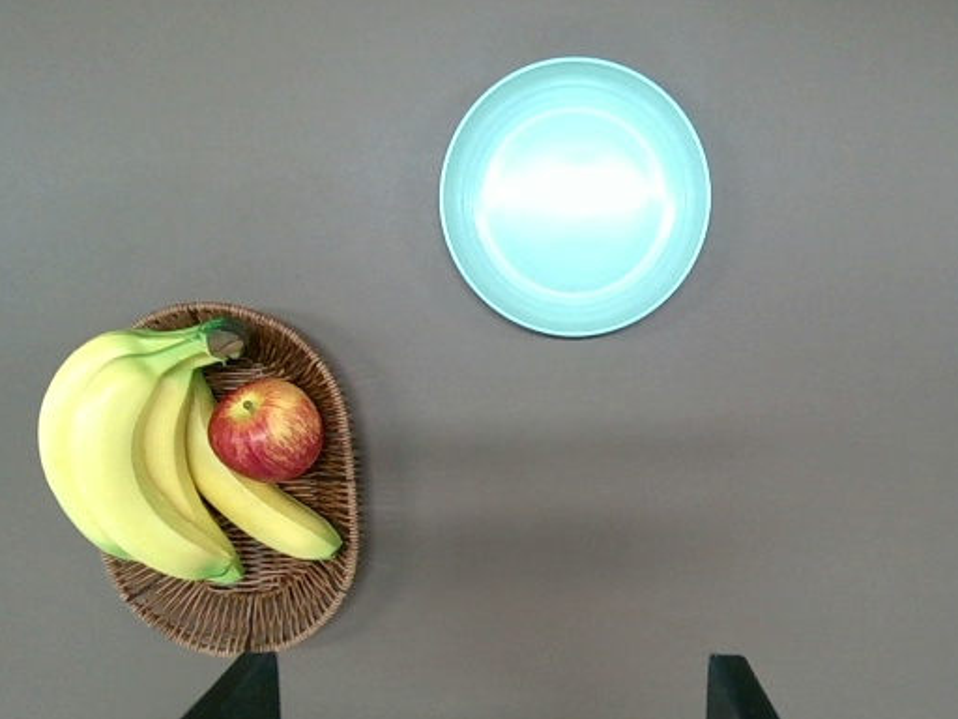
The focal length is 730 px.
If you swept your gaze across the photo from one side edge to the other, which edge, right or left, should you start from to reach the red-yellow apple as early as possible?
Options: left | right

left

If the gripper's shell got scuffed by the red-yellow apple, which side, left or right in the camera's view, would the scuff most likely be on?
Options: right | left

left

